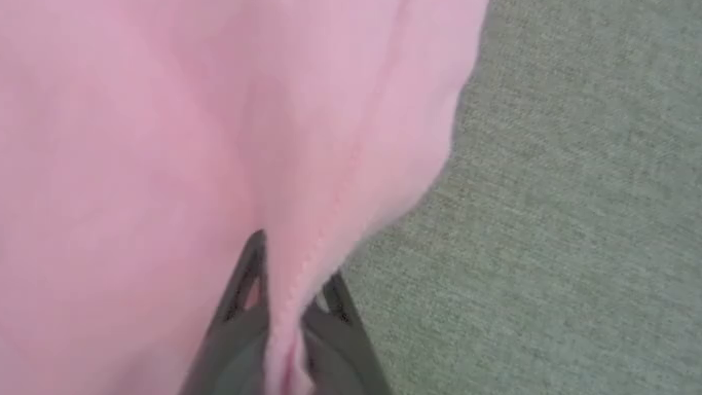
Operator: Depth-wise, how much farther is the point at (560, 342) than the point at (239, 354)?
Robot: 56 mm
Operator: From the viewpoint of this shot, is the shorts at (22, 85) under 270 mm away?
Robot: yes
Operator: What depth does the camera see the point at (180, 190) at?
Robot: 120 mm
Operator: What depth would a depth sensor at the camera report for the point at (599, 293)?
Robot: 134 mm
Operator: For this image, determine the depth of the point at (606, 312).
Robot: 133 mm
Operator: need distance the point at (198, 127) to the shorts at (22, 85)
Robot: 47 mm
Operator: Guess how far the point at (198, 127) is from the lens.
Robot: 123 mm
